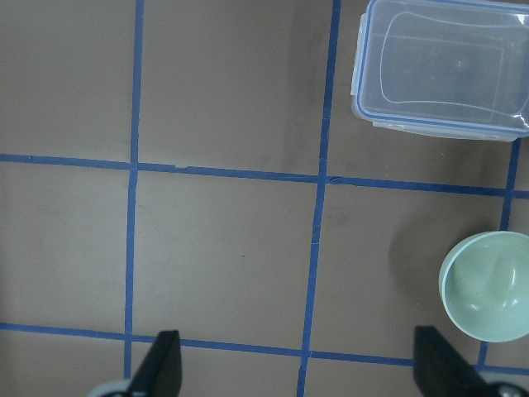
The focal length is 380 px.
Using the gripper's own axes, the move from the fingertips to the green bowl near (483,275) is 267 millimetres to the right, 77 millimetres down and 328 millimetres forward.
